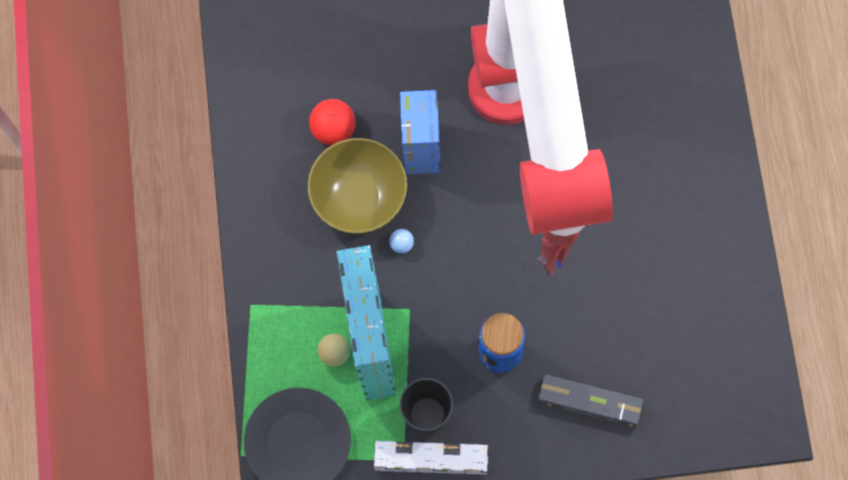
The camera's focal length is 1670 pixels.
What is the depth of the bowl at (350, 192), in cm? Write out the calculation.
True size ~ 17.3 cm
Edges: (323, 220), (391, 151)
Apparent size = sqrt((391 - 323)**2 + (220 - 151)**2) = 97 px
Distance from the camera = focal length * true size / apparent size = 1670 * 17.3 / 97 = 297.8 cm
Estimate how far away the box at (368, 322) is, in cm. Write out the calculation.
True size ~ 5.4 cm
Edges: (349, 325), (383, 320)
Apparent size = sqrt((383 - 349)**2 + (325 - 320)**2) = 34 px
Distance from the camera = focal length * true size / apparent size = 1670 * 5.4 / 34 = 265.2 cm
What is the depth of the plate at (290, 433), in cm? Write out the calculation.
True size ~ 18.3 cm
Edges: (244, 433), (350, 433)
Apparent size = 350 - 244 = 106 px
Distance from the camera = focal length * true size / apparent size = 1670 * 18.3 / 106 = 288.3 cm
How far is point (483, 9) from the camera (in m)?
3.118
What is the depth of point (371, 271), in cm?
267.5
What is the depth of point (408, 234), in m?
2.963
